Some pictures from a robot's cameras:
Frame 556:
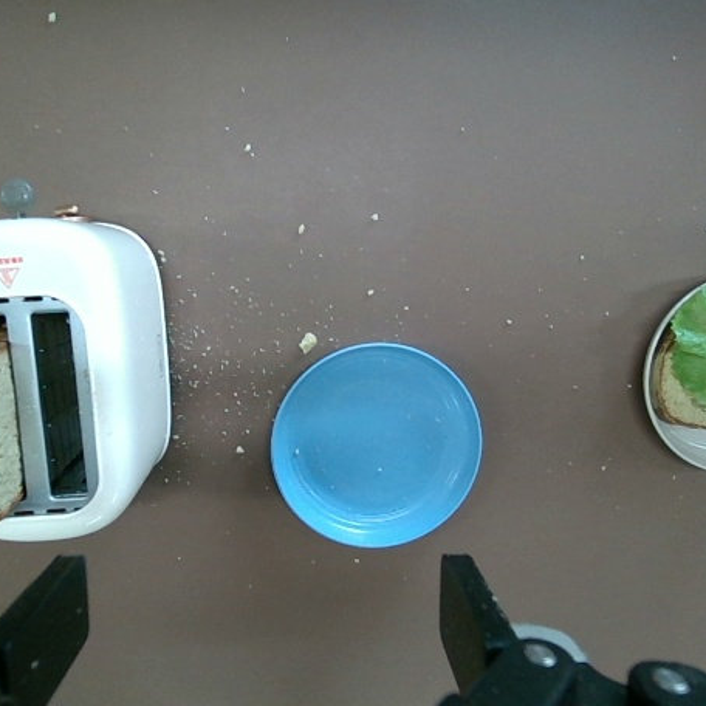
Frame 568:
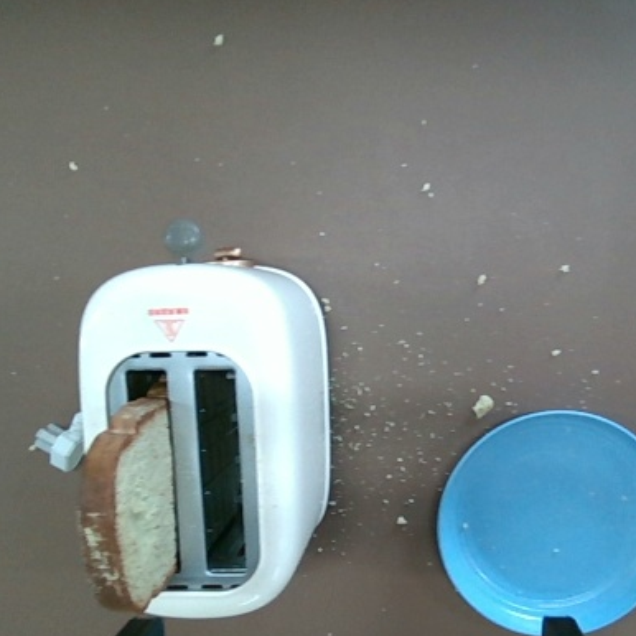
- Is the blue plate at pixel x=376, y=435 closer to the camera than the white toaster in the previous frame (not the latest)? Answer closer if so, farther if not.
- farther
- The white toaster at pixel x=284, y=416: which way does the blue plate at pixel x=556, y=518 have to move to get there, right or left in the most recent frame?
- left
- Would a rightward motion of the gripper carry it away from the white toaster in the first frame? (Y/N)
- Y
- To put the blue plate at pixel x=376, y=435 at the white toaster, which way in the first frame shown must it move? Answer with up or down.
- up
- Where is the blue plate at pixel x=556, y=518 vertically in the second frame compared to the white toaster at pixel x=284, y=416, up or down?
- down
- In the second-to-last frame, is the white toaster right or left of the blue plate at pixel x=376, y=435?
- left
